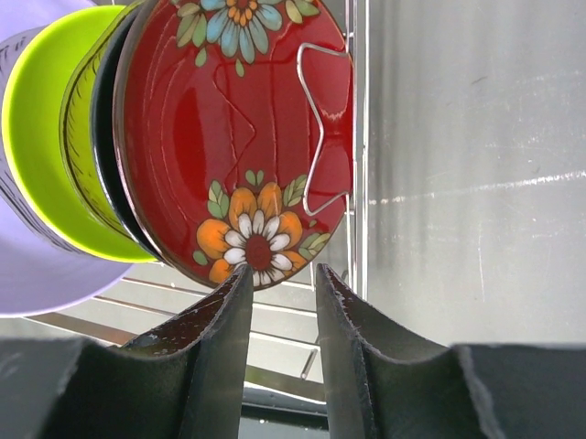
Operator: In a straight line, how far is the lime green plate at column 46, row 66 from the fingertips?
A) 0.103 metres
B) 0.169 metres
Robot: B
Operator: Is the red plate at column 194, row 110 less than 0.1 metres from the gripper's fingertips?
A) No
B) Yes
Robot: B
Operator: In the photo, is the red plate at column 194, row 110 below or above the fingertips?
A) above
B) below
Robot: A
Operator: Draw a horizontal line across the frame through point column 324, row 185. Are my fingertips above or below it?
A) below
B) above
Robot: A
